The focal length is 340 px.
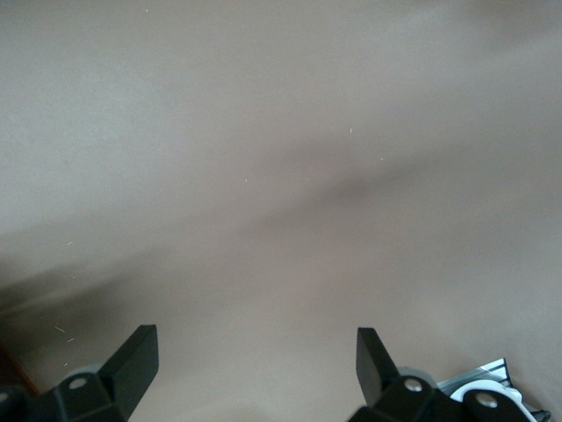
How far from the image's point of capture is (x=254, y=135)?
1.351 feet

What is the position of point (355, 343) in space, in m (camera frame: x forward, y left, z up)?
(0.532, -0.113, -0.205)

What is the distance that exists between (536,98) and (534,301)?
321 millimetres

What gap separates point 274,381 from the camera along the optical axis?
0.546 meters

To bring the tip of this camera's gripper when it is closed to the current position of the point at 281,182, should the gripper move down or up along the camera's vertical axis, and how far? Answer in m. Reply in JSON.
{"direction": "up", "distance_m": 0.098}

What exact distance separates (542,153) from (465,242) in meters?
0.153

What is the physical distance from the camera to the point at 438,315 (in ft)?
1.730

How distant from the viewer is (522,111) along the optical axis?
0.433 metres

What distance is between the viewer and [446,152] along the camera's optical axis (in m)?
0.437

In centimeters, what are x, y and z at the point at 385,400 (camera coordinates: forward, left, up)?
(9.7, -2.9, -5.4)

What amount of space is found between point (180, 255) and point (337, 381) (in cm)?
32.8

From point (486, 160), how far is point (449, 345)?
11.93 inches

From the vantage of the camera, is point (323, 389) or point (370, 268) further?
point (323, 389)

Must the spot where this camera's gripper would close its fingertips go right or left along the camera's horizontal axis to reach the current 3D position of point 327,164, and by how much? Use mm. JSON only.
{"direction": "right", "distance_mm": 67}

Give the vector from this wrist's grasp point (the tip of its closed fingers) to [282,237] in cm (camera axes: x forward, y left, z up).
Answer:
(30.1, -1.0, 2.5)

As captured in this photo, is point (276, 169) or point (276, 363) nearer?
point (276, 169)

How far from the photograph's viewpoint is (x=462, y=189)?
0.457m

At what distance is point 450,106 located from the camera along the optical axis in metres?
0.419

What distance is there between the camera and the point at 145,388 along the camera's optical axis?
5.40 inches

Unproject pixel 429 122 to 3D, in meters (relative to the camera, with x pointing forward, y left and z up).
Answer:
(0.422, -0.183, 0.112)

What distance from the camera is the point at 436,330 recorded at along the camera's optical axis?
1.761 ft

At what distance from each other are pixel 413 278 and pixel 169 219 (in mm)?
357

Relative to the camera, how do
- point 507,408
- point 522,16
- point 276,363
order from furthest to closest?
point 276,363
point 522,16
point 507,408

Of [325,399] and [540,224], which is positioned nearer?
[540,224]

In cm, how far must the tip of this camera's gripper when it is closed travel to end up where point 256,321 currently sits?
36.1

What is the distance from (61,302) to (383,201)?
466 millimetres

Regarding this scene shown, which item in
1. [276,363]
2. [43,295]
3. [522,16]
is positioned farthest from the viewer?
[276,363]
